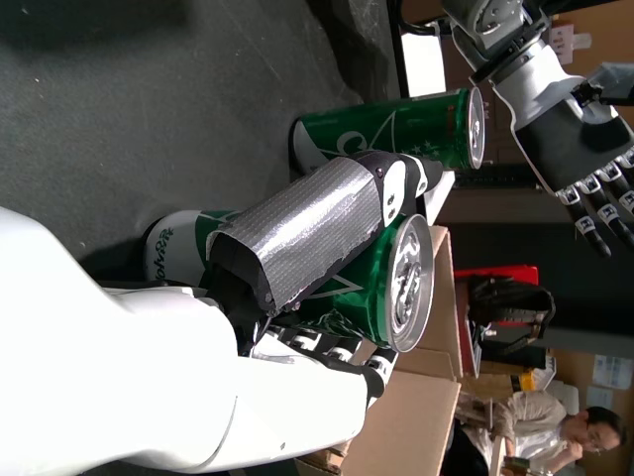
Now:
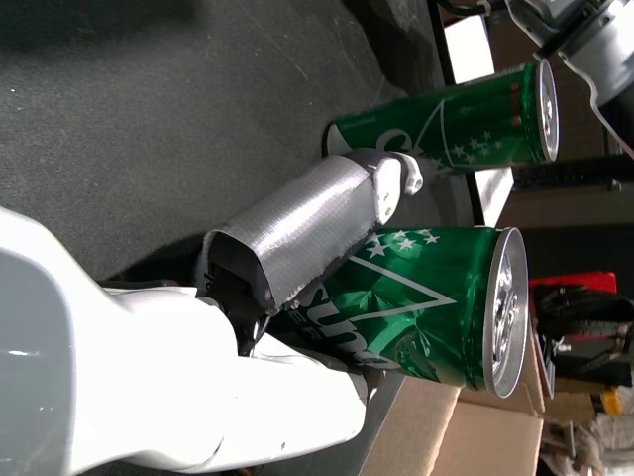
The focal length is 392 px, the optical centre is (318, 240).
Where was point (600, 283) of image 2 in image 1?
[525, 275]
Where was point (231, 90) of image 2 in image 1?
[214, 87]
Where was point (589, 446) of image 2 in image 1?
[505, 419]
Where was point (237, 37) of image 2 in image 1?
[221, 38]
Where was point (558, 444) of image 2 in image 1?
[479, 418]
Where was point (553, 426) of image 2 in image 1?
[476, 403]
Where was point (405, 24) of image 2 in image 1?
[367, 30]
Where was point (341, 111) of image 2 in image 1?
[306, 109]
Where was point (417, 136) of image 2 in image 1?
[371, 139]
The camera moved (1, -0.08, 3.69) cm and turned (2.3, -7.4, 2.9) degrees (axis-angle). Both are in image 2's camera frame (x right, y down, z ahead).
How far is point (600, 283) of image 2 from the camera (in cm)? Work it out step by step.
In image 1: (525, 275)
Lens distortion: small
With the camera's turn undone = (525, 275) rotated by (-2.3, 7.4, -2.9) degrees = (598, 282)
Shift in x = 598 - 600 = -2 px, too small to triangulate
Estimated depth ≈ 153.0 cm
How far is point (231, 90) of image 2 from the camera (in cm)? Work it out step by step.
In image 1: (214, 87)
Lens distortion: small
With the camera's turn undone = (214, 87) rotated by (-2.3, 7.4, -2.9) degrees = (261, 113)
Shift in x = 261 - 231 = 30 px
Pixels from centre = 261 - 318 = -57 px
Depth = (focal length * move right - pixels from centre * move ahead) / shift = (392 * 1 - (-57) * 3.69) / 30 = (392 - (-210.33)) / 30 = 602.33 / 30 = 20.1 cm
